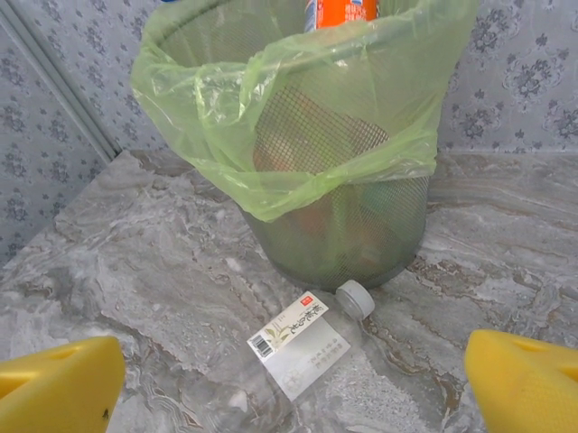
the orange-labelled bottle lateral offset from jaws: 0.03 metres to the right
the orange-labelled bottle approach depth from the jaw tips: 0.27 metres
